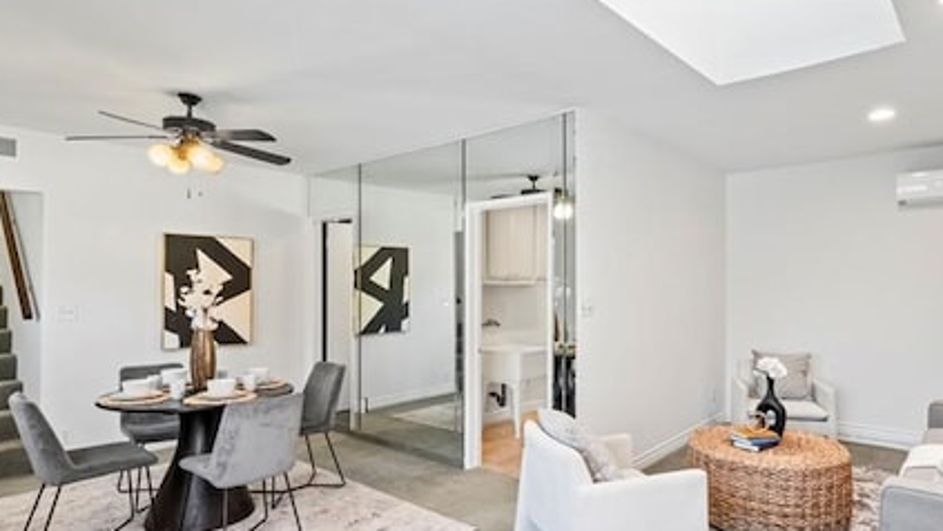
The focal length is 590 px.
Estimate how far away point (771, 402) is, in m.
3.529
